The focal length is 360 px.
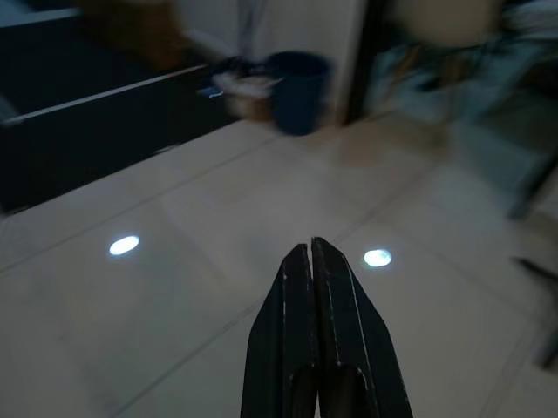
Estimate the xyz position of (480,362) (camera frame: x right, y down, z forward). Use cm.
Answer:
(47.5, 37.1, 84.8)

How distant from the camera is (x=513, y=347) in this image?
877 millimetres

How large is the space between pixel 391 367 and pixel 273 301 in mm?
28

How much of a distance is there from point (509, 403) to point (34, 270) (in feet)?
3.974

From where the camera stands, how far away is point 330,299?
3.11 inches

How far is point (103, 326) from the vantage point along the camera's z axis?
2.820 feet

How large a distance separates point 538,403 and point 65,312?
44.39 inches

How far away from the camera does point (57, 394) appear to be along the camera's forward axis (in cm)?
77.5

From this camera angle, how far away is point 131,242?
1028mm

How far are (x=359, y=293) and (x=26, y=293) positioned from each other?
1.073 m

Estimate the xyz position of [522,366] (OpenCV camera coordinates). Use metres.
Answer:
(0.576, 0.380, 0.851)

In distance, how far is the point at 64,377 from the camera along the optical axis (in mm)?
793

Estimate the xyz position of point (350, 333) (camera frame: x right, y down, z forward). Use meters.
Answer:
(0.014, 0.026, 0.073)

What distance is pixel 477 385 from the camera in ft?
2.676

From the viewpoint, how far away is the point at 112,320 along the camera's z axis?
87.0cm

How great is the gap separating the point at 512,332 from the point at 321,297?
1046 millimetres

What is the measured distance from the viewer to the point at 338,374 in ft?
0.222

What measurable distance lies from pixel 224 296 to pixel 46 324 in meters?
0.427
